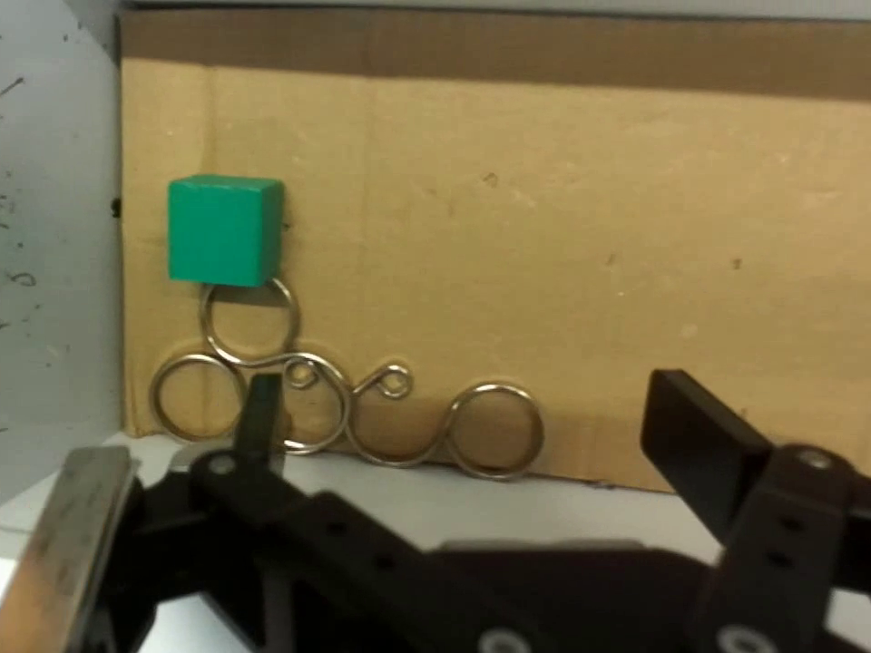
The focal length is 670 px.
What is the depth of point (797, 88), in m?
0.193
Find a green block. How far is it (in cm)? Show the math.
Position in the image: (226, 209)
Endpoints: (220, 283), (227, 177)
Apparent size = √((227 − 220)² + (283 − 177)²) = 106 px
Actual size ≈ 3.2 cm
Depth = focal length × actual size ÷ apparent size = 670 × 3.2 ÷ 106 = 20.2 cm
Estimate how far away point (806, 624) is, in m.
0.072
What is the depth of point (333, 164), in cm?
22.0
